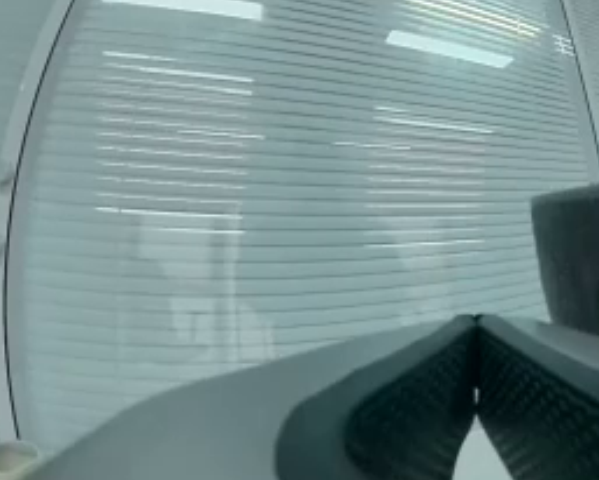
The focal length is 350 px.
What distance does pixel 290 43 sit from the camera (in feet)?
1.764

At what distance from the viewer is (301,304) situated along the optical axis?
534 millimetres

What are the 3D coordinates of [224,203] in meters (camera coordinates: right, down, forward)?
(-0.104, -0.048, 0.526)

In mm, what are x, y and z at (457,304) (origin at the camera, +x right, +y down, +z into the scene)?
(248, 117, 550)

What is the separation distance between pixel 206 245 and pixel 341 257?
18.8 centimetres

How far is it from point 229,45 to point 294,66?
10.9 cm

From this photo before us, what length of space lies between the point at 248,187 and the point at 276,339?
8.39 inches

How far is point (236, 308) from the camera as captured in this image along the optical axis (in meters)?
0.527

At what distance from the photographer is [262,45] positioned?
53.4cm

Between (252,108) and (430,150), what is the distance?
292mm

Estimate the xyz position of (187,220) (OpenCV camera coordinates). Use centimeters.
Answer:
(-15.3, -2.3, 52.2)

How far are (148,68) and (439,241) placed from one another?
20.67 inches

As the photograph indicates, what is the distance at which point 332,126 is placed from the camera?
0.538m

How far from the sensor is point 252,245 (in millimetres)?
529

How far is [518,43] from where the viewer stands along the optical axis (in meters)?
0.565

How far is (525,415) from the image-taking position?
0.076 metres

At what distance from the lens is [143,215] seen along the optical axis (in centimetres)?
51.7

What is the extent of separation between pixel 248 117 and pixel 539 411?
20.77 inches
